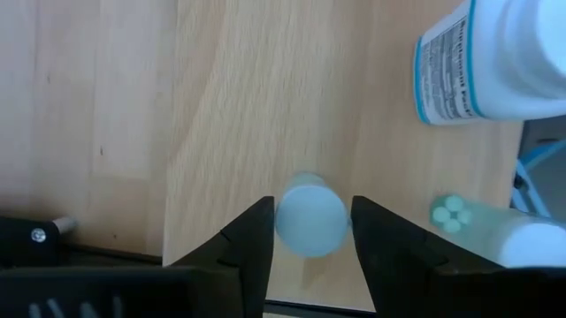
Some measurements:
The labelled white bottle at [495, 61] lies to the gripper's right.
